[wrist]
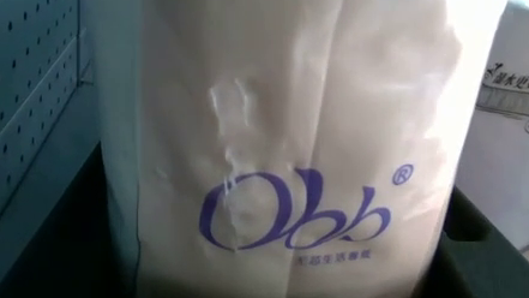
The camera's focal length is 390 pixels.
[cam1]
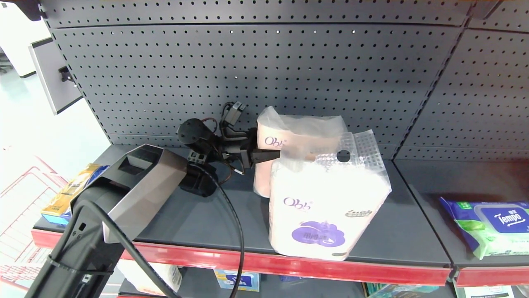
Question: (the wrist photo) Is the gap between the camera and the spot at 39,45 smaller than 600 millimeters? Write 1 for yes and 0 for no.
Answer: 1

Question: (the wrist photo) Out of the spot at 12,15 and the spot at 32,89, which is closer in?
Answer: The spot at 12,15

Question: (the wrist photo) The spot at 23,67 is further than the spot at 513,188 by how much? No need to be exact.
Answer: 106 millimeters

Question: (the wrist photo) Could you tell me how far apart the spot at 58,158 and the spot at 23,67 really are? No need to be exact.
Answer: 79 millimeters

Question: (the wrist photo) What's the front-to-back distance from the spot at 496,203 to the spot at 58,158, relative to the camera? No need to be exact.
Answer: 146 millimeters

